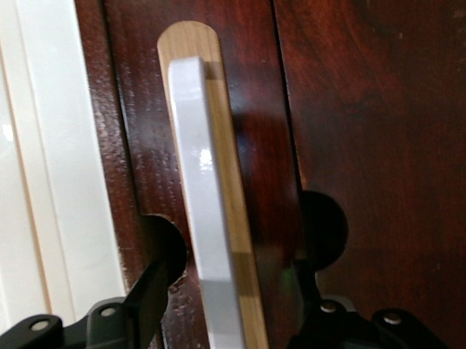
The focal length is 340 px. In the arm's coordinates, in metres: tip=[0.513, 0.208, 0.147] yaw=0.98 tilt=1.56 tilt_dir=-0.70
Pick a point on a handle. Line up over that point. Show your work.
Handle: at (202, 206)
Where the gripper would land: (402, 232)
Error right in the picture ~ -0.032 m
Error up in the picture ~ 0.024 m
Picture right, in the arm's axes = (cos(yaw), sin(yaw)) = (cos(0.98), sin(0.98)) = (0.557, 0.830)
Picture up, in the arm's axes = (-sin(yaw), cos(yaw)) = (-0.830, 0.557)
Move = error right * picture right + error up * picture up = -0.032 * (0.557, 0.830) + 0.024 * (-0.830, 0.557) = (-0.038, -0.013) m
New position = tip + move = (0.513, 0.208) + (-0.038, -0.013) = (0.475, 0.195) m
Length of the move = sqrt((-0.038)**2 + (-0.013)**2) = 0.040 m
Lined up already (within 0.02 m)? 0.040 >= 0.02, so no
